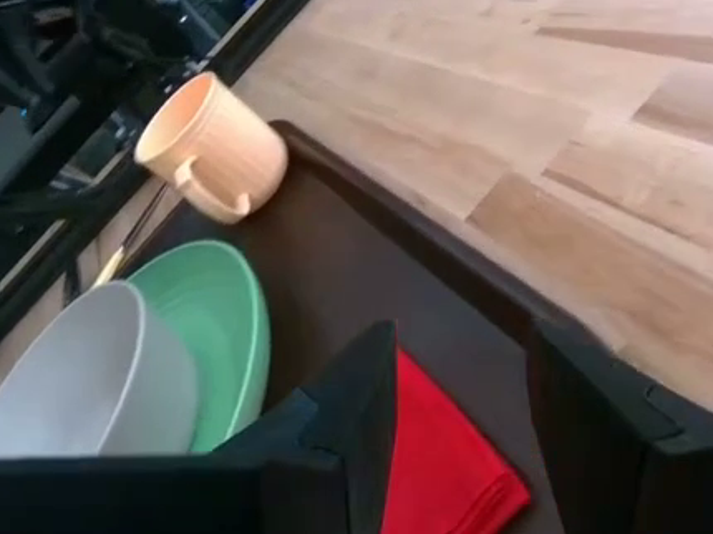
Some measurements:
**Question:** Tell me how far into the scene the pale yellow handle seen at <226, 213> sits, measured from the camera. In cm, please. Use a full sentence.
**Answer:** The distance from the camera to the pale yellow handle seen at <226, 213> is 39.0 cm.

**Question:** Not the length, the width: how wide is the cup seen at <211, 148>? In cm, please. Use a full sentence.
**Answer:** From the image, the width of the cup seen at <211, 148> is estimated at 11.6 cm.

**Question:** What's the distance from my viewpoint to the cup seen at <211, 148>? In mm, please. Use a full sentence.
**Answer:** Looking through the camera, the cup seen at <211, 148> is about 387 mm away.

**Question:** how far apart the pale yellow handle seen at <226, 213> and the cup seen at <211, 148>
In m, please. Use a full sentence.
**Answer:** The vector from the pale yellow handle seen at <226, 213> to the cup seen at <211, 148> has a length of 0.048 m.

